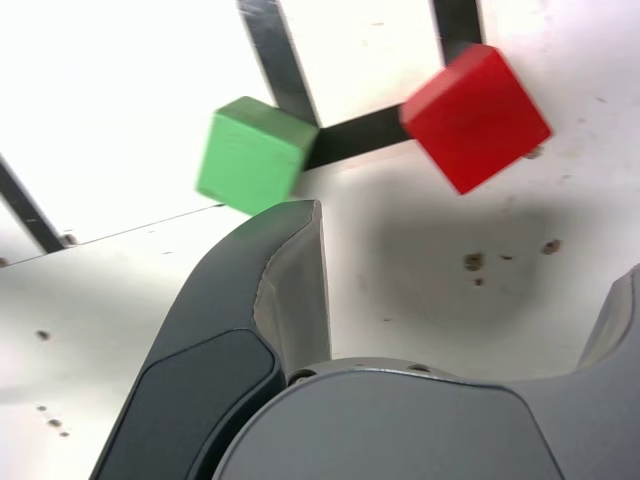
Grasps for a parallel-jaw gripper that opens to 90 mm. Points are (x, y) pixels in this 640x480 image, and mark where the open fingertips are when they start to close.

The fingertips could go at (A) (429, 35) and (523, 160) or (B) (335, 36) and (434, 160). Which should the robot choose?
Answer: A

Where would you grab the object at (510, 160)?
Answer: [[404, 158], [530, 62]]

